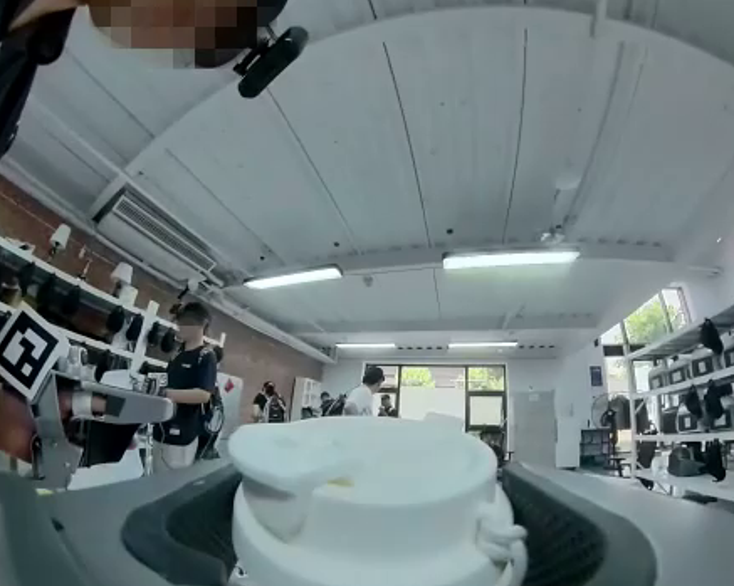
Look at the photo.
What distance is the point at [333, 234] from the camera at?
8.7 feet.
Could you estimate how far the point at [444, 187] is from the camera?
Depth: 6.4 feet.
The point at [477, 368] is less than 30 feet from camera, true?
Yes.
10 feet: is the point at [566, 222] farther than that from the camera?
No.
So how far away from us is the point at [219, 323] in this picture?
12.1 feet from the camera.
